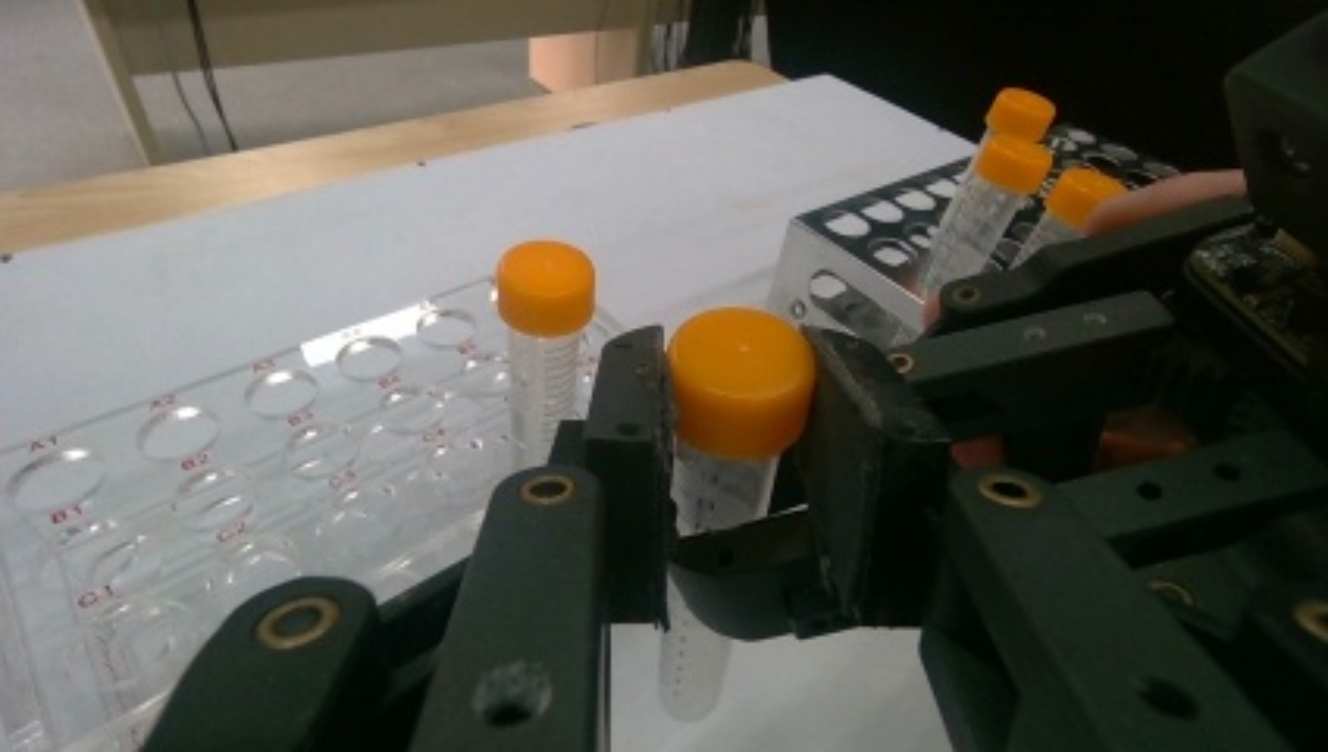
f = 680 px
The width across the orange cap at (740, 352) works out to 0.020 metres.
